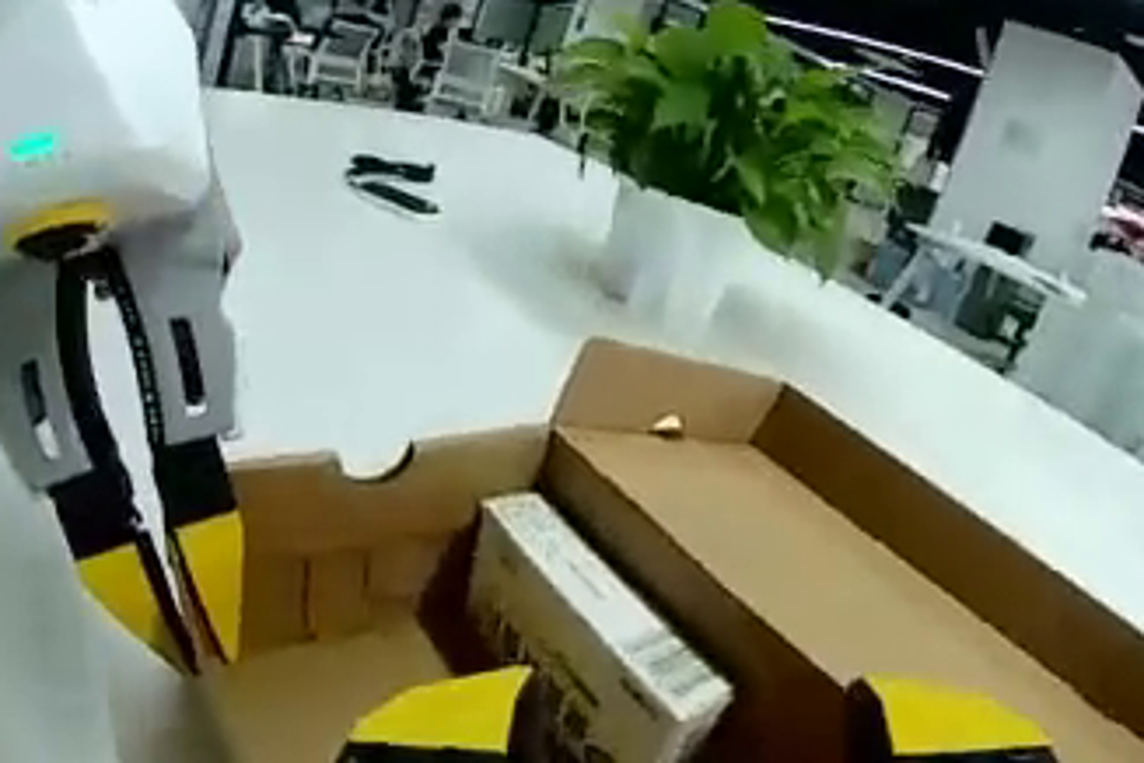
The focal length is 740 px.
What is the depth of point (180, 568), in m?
0.169
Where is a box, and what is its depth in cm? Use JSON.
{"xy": [554, 607], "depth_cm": 24.5}
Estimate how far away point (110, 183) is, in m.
0.118
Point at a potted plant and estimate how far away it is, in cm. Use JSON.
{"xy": [732, 141], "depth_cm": 67.0}
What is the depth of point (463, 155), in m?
1.255
